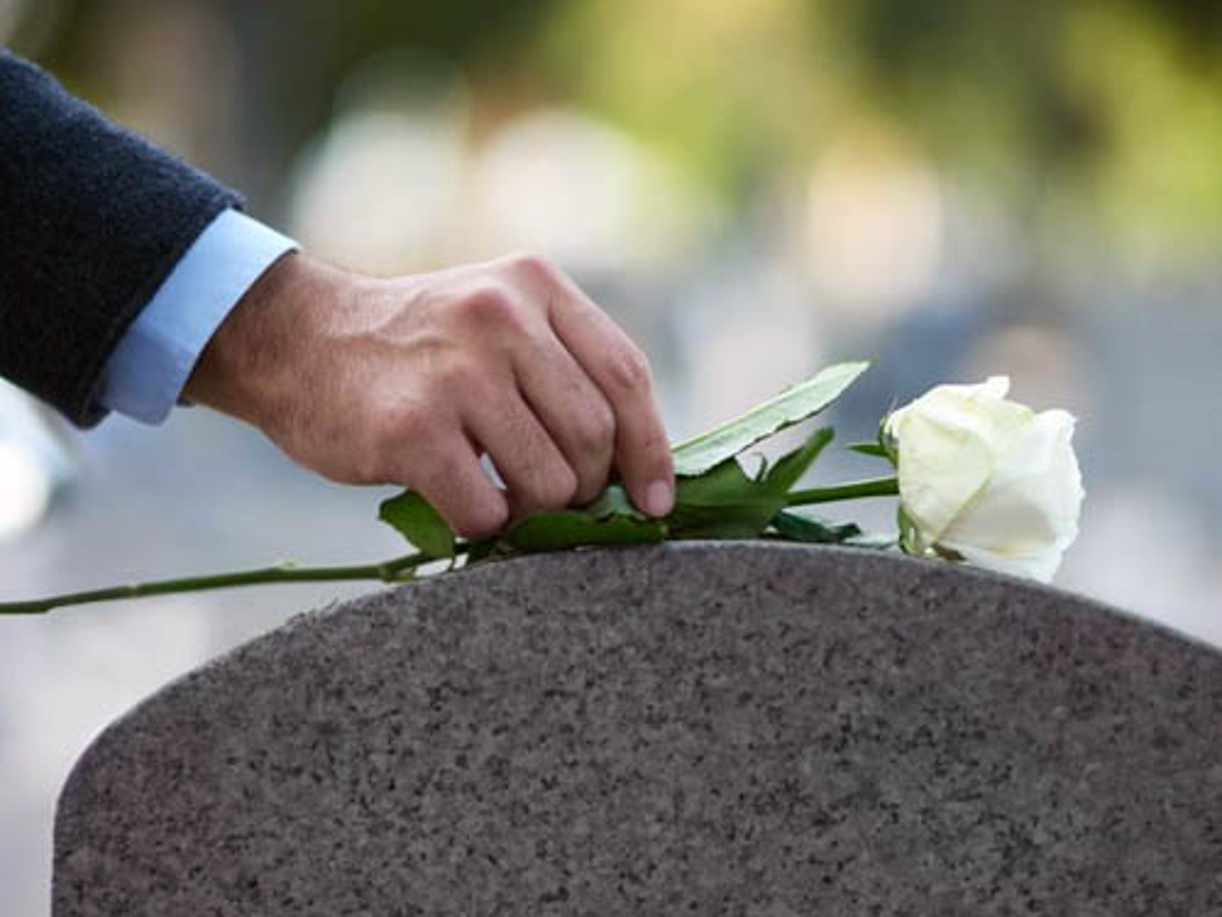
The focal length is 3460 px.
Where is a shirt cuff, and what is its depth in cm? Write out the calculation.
Location: (186, 316)
Edge pixels: (116, 409), (257, 221)
Span in the image = √((257 - 116)² + (409 - 221)²) = 235 px
Physical span ≈ 8.0 cm
Distance = focal length × physical span / span in the image = 3460 × 8.0 / 235 = 117.8 cm
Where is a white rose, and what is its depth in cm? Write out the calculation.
Location: (988, 478)
Edge pixels: (910, 404), (1064, 551)
Span in the image = √((1064 - 910)² + (551 - 404)²) = 213 px
Physical span ≈ 6.9 cm
Distance = focal length × physical span / span in the image = 3460 × 6.9 / 213 = 112.1 cm
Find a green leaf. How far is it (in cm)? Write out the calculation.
Location: (766, 419)
Edge pixels: (675, 468), (868, 365)
Span in the image = √((868 - 675)² + (468 - 365)²) = 219 px
Physical span ≈ 7.4 cm
Distance = focal length × physical span / span in the image = 3460 × 7.4 / 219 = 116.9 cm
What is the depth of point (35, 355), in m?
1.19
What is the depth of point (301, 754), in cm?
113.4
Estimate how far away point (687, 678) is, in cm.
113.0
